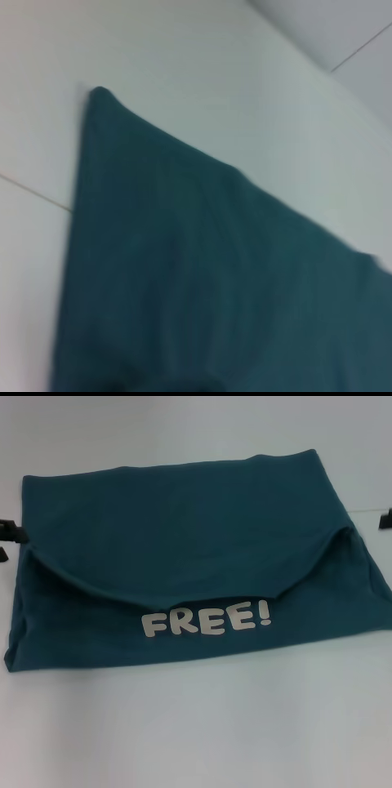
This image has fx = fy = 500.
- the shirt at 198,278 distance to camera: 39 centimetres
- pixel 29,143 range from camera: 34 centimetres
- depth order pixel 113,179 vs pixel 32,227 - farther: pixel 113,179
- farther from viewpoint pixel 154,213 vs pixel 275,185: pixel 275,185
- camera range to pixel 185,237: 40 centimetres
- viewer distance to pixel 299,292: 49 centimetres
